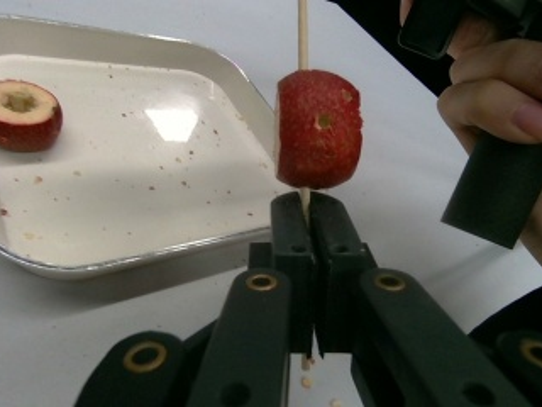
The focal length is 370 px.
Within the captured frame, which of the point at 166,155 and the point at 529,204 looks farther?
the point at 166,155

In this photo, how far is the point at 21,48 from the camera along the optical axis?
0.606 ft

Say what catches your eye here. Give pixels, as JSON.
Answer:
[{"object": "thin wooden skewer", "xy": [300, 33]}]

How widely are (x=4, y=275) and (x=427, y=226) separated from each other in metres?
0.232

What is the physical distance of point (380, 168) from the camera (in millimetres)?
274

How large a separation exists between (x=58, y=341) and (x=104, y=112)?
115 millimetres

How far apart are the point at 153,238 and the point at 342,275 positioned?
0.319ft

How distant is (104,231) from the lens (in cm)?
14.1

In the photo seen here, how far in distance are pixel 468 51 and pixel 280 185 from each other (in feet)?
0.354

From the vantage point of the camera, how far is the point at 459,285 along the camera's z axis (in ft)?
0.717

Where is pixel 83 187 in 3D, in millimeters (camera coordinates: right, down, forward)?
(-77, -7, 150)

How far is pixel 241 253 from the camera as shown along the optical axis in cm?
16.5

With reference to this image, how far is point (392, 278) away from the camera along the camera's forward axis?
70 millimetres

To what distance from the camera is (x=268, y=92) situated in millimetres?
280

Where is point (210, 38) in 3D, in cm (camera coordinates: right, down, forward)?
(-4.9, -13.5, 30.0)

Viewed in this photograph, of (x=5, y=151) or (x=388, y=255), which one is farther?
(x=388, y=255)

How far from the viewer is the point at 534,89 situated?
0.107 m

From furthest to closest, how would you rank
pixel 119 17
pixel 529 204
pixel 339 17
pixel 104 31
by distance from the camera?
pixel 339 17 → pixel 119 17 → pixel 104 31 → pixel 529 204
